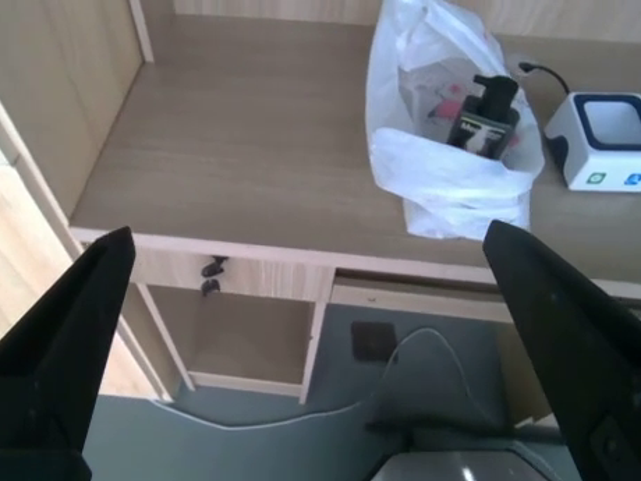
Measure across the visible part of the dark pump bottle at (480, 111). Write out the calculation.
Real size ≈ 5.9 cm
Endpoints: (462, 104), (514, 125)
Size in the image = √((514 − 462)² + (125 − 104)²) = 56 px
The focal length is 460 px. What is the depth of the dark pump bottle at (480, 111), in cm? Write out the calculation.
Depth = focal length × real size ÷ size in the image = 460 × 5.9 ÷ 56 = 48.5 cm
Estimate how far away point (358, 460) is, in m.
1.07
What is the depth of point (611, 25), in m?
0.73
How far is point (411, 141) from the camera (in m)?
0.44
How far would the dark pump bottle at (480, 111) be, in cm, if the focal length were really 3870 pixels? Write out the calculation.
Depth = focal length × real size ÷ size in the image = 3870 × 5.9 ÷ 56 = 407.7 cm
